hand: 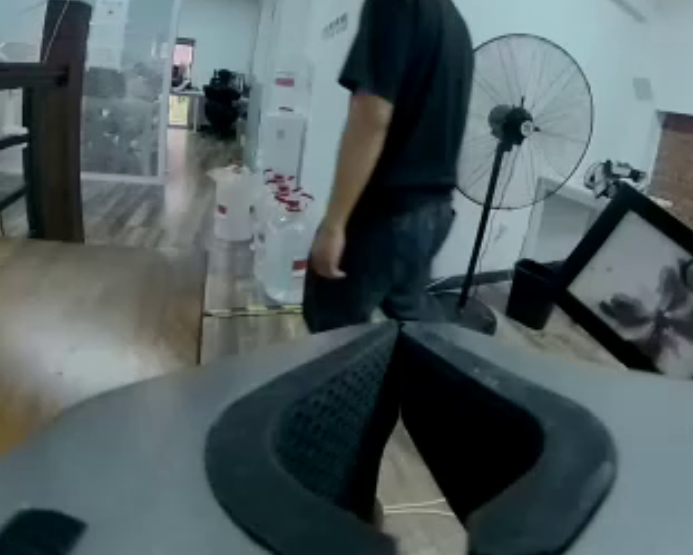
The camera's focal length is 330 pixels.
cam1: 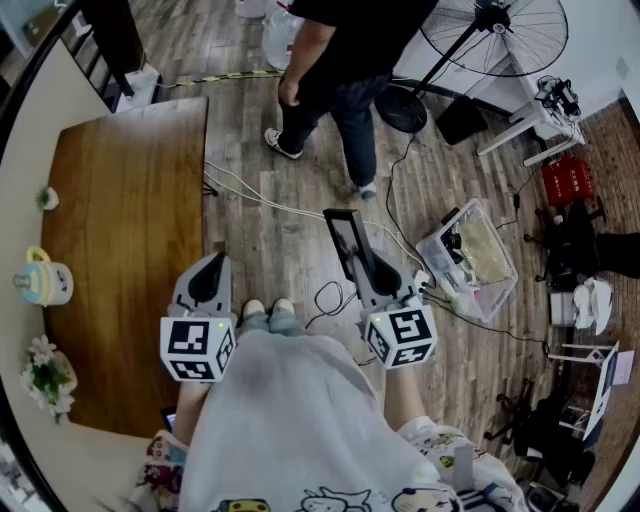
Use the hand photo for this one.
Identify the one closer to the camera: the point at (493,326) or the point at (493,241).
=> the point at (493,326)
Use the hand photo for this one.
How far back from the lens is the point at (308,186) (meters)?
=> roughly 2.21 m
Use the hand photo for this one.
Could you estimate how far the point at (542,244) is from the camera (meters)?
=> roughly 1.99 m
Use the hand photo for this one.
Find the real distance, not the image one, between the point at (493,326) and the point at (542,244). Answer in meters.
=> roughly 0.77 m
